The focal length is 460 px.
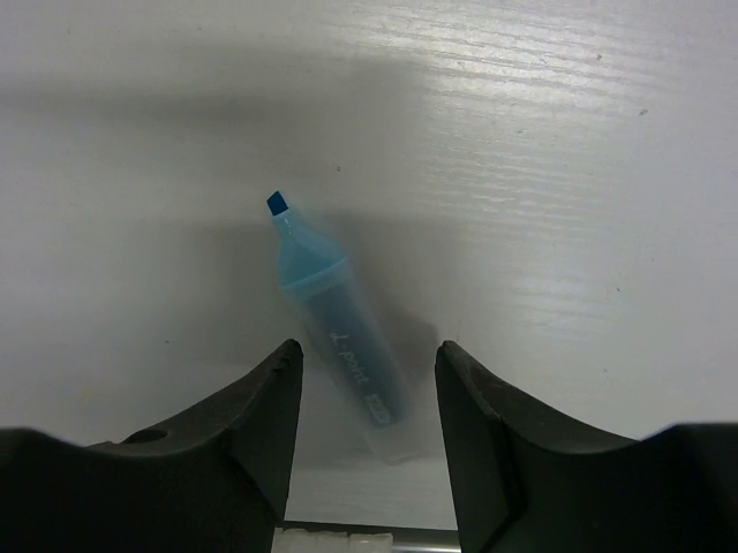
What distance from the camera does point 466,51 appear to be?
0.121 metres

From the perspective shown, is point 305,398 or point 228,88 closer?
point 228,88

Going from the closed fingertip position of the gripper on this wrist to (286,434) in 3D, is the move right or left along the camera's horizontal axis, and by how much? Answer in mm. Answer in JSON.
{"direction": "left", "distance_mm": 21}

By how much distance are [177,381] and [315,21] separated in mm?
124

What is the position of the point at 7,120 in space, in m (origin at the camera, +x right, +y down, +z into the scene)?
(-0.105, -0.046, 0.129)

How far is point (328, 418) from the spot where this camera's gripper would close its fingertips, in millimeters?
35

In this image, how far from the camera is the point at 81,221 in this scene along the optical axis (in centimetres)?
13.9

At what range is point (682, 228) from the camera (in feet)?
0.450

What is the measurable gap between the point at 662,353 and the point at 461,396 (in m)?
0.092

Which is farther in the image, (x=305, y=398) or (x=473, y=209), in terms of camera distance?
(x=305, y=398)

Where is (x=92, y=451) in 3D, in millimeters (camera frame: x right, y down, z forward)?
(-26, 16, 41)

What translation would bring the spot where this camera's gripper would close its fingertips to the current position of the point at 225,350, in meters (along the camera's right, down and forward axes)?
(-0.049, 0.001, 0.006)

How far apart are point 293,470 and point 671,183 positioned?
6.35 inches

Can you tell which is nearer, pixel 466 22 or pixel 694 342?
pixel 466 22

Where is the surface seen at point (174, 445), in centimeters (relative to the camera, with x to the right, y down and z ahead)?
(-3.0, 2.5, 6.7)

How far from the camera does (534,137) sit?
0.421 feet

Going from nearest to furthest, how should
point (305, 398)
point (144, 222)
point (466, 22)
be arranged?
point (466, 22)
point (144, 222)
point (305, 398)

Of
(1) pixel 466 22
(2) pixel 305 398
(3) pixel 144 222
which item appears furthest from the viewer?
(2) pixel 305 398

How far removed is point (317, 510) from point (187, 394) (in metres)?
0.070

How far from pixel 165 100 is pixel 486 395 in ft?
0.378

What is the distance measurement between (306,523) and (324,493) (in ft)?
0.062

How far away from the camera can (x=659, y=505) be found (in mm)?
39

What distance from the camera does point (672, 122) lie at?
0.126m

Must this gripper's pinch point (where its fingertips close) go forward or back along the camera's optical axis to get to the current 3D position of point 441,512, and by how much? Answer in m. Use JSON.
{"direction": "forward", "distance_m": 0.031}

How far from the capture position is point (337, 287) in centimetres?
13.1

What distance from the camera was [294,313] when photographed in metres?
0.149

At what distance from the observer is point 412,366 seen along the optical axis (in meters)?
0.156
